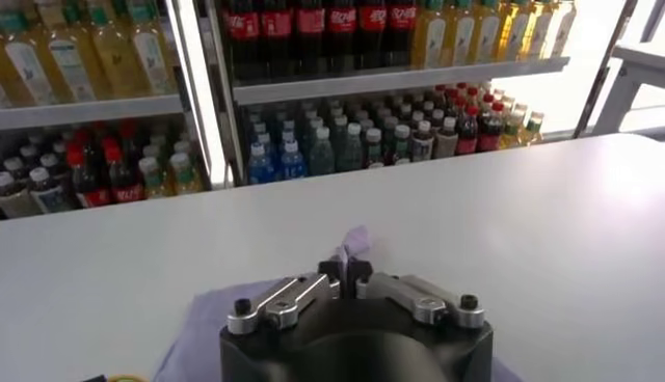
Operator: Please report the distance between the lens and point (604,78). (in inches) Round it.
Robot: 33 in.
Operator: In this picture, how far from the camera is point (209,39) in inches? Round it.
Robot: The depth is 24 in.
Operator: Is it point (193,47) or point (622,45) that's closer to the camera?
Robot: That would be point (193,47).
Operator: Give me the range from the camera to point (612,31). (in inches) Round it.
Robot: 32 in or so.
